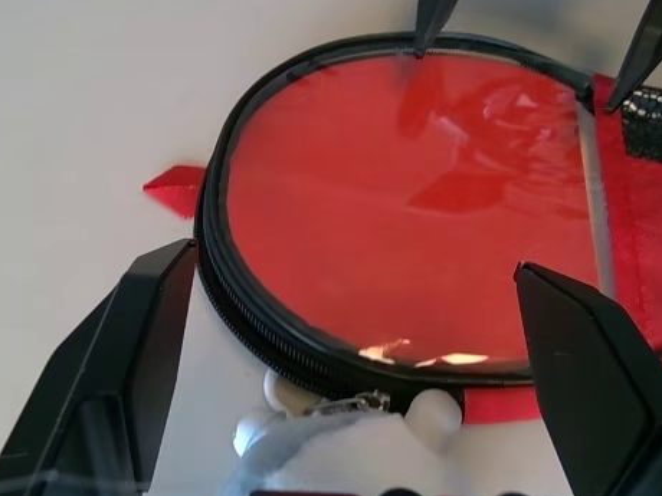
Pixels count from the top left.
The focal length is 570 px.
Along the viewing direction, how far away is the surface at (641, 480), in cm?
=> 8 centimetres
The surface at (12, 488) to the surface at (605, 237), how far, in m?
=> 0.22 metres
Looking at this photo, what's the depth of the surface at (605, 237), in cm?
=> 22 centimetres
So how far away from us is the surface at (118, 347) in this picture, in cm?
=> 8 centimetres
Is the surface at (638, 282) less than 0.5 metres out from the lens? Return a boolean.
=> True
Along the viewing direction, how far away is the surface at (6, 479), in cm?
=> 6 centimetres
